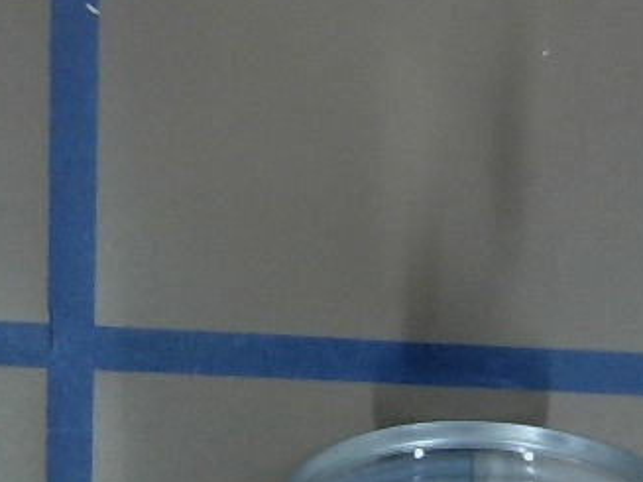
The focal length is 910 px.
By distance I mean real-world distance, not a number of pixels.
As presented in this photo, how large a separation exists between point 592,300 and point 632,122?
0.04 metres

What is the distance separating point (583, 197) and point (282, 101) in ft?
0.22

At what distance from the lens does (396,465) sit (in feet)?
0.65

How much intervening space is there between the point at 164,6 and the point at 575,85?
0.289ft

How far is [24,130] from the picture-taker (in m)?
0.20

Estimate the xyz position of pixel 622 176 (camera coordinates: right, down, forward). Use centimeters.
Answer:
(6.5, -1.4, 19.3)

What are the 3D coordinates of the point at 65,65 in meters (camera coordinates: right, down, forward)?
(-0.053, -0.037, 0.193)

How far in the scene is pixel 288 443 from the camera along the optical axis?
0.20 meters

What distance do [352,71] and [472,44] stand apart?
0.03 m

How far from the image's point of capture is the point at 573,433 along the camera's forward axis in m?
0.20

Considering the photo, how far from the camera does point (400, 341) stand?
200mm

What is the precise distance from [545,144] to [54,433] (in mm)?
124

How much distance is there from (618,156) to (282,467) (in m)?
0.10

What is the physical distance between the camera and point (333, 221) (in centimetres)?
19.7

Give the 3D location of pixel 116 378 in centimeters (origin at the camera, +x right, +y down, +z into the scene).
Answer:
(-4.4, 3.0, 20.3)

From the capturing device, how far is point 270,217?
197 mm

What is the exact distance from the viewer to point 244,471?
0.21 m

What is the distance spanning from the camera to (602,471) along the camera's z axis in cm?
19.6
